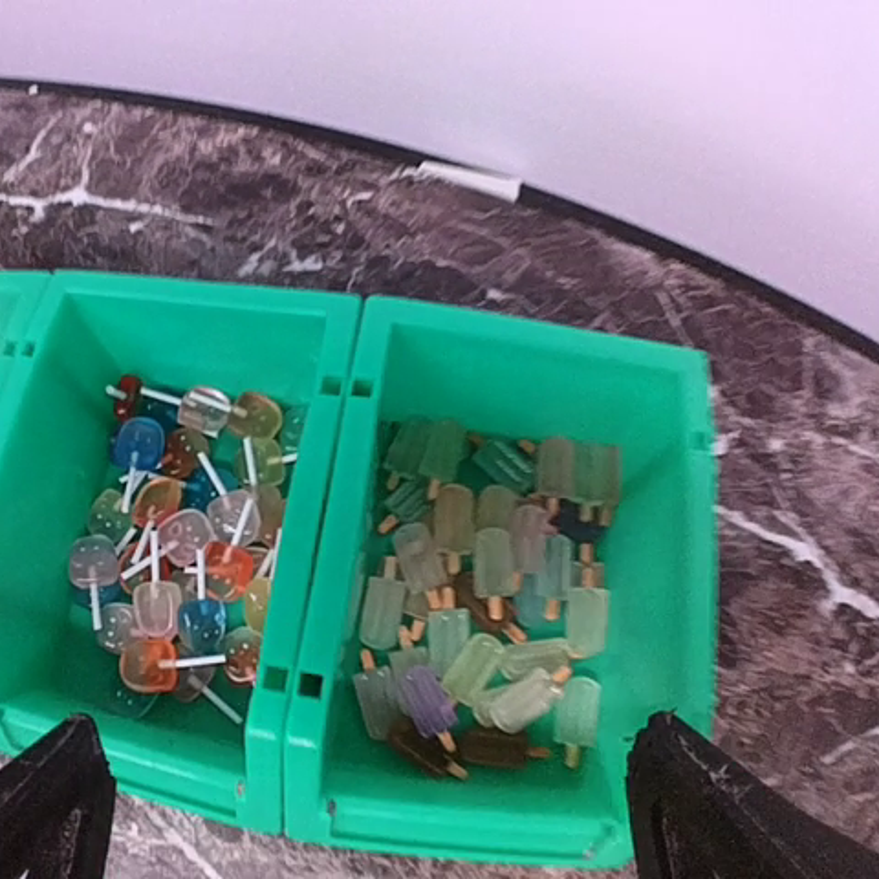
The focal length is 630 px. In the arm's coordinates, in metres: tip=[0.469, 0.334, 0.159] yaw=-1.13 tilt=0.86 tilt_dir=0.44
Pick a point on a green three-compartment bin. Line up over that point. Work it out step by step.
Green three-compartment bin: at (0, 658)
Spot straight below the gripper: (372, 726)
Gap right in the picture: about -0.133 m
Gap up in the picture: about 0.015 m
Picture right, in the arm's axes = (cos(yaw), sin(yaw)) = (cos(-1.13), sin(-1.13)) = (0.427, -0.904)
Picture up, in the arm's axes = (-sin(yaw), cos(yaw)) = (0.904, 0.427)
Move = gap right * picture right + gap up * picture up = -0.133 * (0.427, -0.904) + 0.015 * (0.904, 0.427) = (-0.043, 0.127) m
Goal = tip + move = (0.469, 0.334) + (-0.043, 0.127) = (0.426, 0.461) m
Distance to move = sqrt((-0.043)^2 + 0.127^2) = 0.134 m
Lined up before moving (within 0.02 m)? 0.134 >= 0.02, so no
